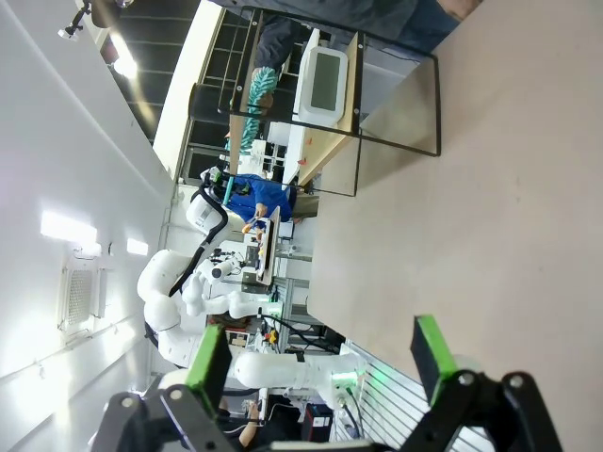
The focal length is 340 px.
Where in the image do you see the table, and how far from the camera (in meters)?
(490, 188), 0.394 meters

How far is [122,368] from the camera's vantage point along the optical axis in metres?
3.795

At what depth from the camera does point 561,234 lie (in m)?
0.273

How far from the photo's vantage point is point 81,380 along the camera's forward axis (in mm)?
2583

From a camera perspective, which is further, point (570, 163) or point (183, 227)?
point (183, 227)

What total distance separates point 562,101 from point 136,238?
4711 millimetres

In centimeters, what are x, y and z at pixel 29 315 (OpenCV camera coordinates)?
(-197.8, 60.3, 184.4)

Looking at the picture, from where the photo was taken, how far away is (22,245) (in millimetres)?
1764

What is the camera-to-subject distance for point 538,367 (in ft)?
0.887

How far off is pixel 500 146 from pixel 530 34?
16.1cm

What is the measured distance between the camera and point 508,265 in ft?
1.139

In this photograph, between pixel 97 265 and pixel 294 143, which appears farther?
pixel 97 265

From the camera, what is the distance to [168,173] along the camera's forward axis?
212.34 inches

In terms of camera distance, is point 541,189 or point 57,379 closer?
point 541,189

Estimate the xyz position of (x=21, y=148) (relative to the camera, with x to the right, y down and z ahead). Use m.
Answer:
(-1.836, -0.553, 1.621)

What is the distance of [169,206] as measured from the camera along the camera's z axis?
216.32 inches

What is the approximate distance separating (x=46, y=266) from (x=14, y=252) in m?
0.457

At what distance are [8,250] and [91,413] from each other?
2.141m
